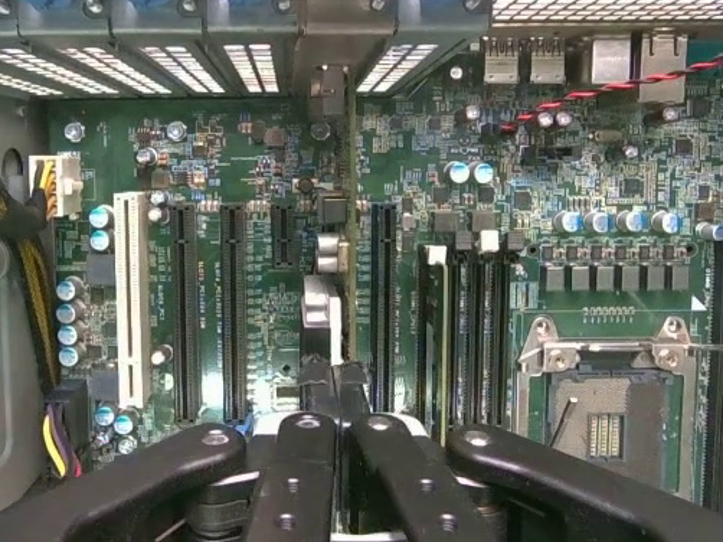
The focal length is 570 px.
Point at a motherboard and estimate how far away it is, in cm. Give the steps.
Pixel: (519, 258)
Opposite edges: (57, 239), (712, 280)
Size in the image = sqrt((712 - 57)**2 + (280 - 239)**2) = 656 px
Actual size ~ 27.6 cm
Depth = focal length * actual size / size in the image = 570 * 27.6 / 656 = 24.0 cm
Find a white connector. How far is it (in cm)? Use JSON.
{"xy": [71, 185], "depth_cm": 21.6}
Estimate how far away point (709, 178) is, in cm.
23.4
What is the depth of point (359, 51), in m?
0.144
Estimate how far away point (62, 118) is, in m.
0.233
